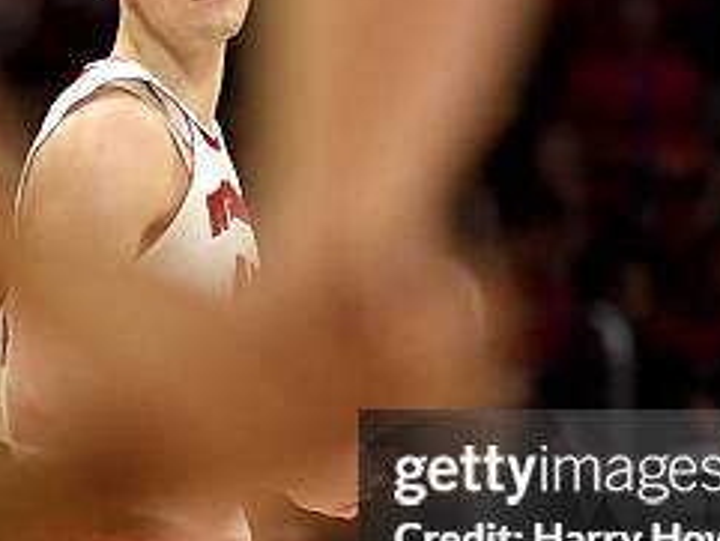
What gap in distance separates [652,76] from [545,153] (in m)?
0.98

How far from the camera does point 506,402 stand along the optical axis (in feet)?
9.68

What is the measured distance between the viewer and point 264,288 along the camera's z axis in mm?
2750

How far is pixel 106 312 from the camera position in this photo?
9.20 ft

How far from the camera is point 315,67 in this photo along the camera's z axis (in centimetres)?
277

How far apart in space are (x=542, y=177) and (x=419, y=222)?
1296cm

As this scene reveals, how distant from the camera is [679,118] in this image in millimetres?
16726

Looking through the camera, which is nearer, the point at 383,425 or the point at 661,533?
the point at 383,425

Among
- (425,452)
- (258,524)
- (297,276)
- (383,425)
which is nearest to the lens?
(297,276)

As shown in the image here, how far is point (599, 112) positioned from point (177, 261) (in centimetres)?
834

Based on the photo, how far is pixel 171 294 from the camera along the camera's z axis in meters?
2.82

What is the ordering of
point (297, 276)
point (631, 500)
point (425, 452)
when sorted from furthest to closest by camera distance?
point (631, 500) > point (425, 452) > point (297, 276)

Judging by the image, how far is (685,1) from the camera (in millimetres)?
16273

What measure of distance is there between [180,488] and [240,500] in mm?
147

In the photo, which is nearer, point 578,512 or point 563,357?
point 578,512

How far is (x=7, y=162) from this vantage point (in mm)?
3119

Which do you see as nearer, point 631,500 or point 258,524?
point 258,524

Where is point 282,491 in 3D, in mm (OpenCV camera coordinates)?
(-33, 93, 3054)

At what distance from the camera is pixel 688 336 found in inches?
569

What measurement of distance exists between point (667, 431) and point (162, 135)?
135 cm

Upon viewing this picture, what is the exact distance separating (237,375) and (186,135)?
6145 mm

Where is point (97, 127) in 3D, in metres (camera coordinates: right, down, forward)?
(-0.31, -0.17, 8.63)

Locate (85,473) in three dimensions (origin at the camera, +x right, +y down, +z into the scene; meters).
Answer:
(-0.11, 0.08, 2.91)
